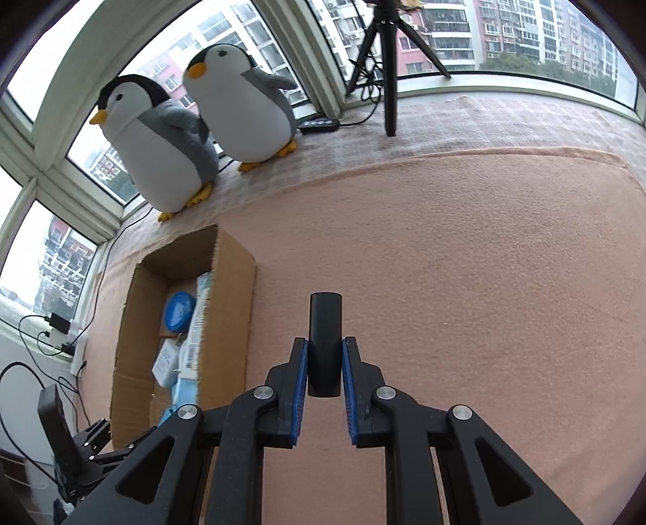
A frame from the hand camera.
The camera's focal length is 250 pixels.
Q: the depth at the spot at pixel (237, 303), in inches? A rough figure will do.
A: approx. 8 inches
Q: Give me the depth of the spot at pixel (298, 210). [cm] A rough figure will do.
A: approx. 27 centimetres
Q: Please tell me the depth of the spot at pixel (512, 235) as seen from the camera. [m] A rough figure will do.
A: approx. 0.17 metres
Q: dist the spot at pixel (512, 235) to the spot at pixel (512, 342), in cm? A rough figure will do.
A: approx. 9 centimetres
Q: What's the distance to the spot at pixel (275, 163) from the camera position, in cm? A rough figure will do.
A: approx. 34 centimetres
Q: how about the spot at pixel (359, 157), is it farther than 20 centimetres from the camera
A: yes
